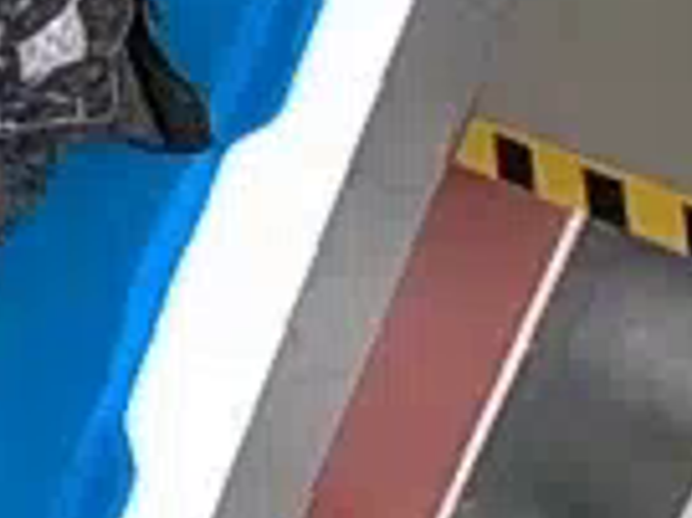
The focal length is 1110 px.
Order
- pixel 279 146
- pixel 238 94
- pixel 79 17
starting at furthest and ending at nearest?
1. pixel 279 146
2. pixel 238 94
3. pixel 79 17

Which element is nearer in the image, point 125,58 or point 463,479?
point 125,58

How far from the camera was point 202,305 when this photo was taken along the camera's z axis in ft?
1.307

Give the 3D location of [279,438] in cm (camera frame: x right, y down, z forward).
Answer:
(-13.9, 35.3, 224.1)

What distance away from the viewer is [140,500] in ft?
1.376

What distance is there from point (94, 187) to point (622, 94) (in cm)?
206.4

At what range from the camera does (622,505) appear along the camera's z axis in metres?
5.321

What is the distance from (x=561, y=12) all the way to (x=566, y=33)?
4.2cm

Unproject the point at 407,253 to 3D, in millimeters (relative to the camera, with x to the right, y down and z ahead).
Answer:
(112, -13, 2372)

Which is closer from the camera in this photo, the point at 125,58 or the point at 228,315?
the point at 125,58

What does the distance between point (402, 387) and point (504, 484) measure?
1.167 metres

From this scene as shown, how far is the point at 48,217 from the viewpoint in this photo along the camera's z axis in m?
0.256

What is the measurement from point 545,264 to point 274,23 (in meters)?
2.973

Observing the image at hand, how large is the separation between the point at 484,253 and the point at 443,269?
19.0 centimetres

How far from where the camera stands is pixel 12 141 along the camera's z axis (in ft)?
0.688

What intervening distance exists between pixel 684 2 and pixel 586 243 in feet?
4.266

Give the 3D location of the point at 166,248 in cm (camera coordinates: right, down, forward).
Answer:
(-4.1, -0.2, 25.4)

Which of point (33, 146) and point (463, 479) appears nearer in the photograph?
point (33, 146)

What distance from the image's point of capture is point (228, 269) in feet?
1.321

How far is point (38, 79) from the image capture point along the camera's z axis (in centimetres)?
20.7

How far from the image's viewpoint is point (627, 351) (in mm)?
4277

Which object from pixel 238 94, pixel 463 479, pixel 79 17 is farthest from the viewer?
pixel 463 479

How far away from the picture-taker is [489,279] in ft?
9.502
